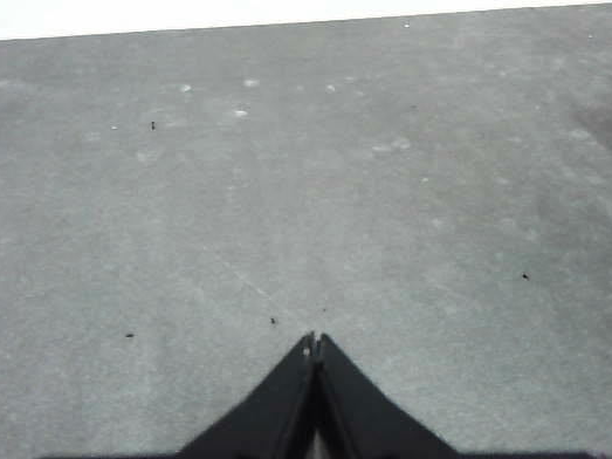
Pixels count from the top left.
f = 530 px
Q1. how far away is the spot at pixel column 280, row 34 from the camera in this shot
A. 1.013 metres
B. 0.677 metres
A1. B

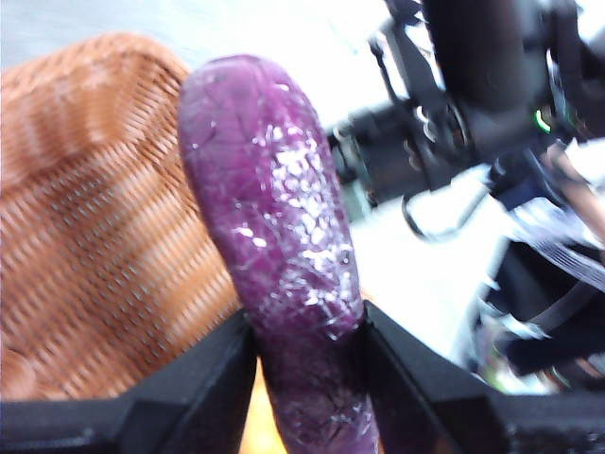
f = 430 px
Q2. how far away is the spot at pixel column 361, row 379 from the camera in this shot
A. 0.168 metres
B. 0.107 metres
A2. B

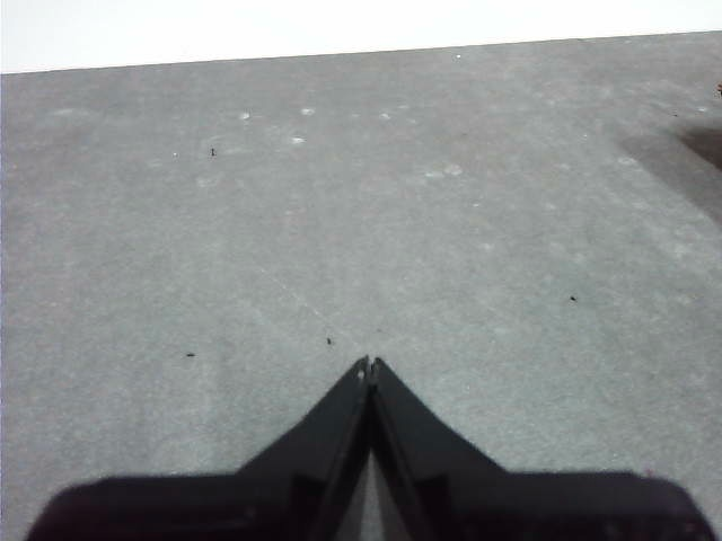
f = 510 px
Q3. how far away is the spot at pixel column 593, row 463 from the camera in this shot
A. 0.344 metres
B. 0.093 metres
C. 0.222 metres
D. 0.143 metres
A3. C

